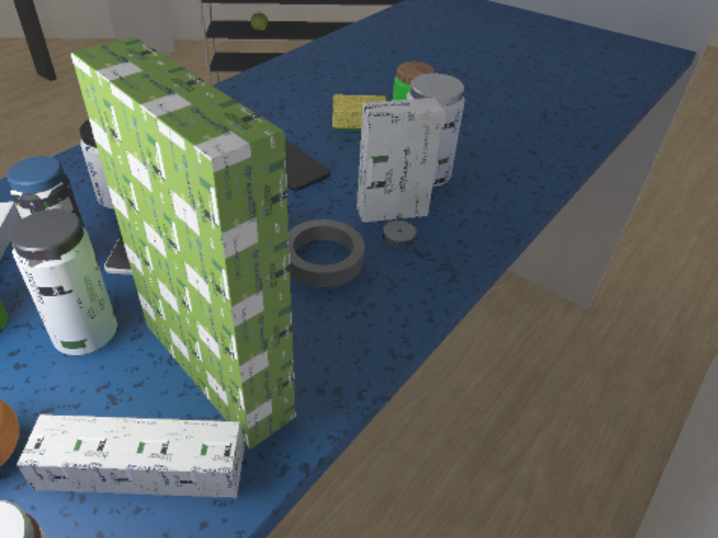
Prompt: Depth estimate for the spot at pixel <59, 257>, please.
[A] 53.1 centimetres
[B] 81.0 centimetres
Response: A

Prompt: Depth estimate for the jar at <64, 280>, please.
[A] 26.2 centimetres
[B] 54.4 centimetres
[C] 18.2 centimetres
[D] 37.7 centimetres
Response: B

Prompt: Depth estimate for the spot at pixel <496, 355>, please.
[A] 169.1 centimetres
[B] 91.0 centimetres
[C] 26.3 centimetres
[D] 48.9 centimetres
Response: A

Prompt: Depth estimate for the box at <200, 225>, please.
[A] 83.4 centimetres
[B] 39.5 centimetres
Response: B

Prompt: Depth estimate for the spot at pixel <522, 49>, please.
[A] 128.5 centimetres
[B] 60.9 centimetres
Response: A

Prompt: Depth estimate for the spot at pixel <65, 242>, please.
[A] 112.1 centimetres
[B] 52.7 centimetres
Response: B

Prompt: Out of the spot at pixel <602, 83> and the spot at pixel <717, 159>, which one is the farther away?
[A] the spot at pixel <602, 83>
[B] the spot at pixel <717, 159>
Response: B

